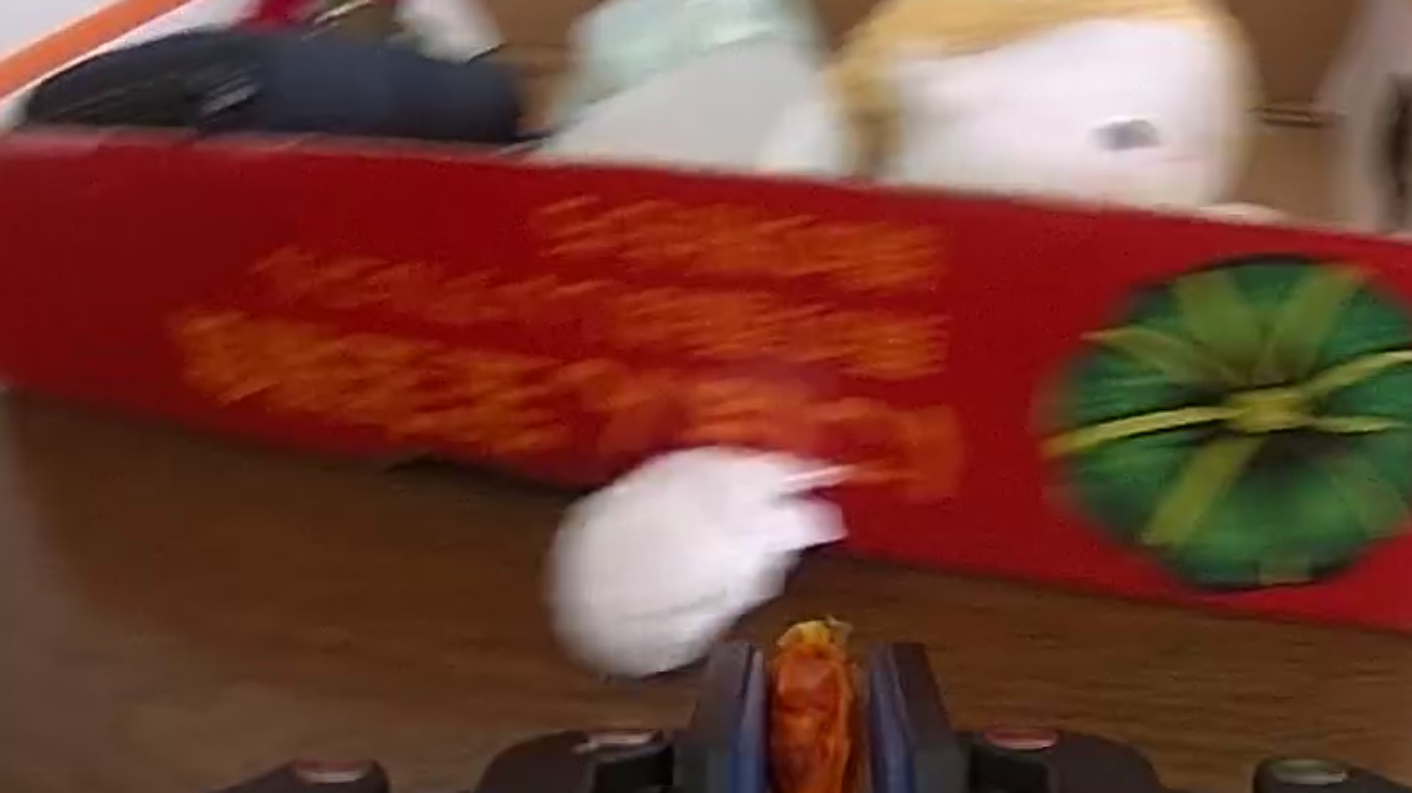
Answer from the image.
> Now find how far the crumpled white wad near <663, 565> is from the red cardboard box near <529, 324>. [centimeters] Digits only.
4.8
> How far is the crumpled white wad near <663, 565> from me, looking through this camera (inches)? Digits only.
7.8
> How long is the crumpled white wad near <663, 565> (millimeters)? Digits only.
48
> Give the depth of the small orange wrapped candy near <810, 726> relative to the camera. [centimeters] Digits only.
12.3
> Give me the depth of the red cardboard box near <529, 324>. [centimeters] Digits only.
21.6
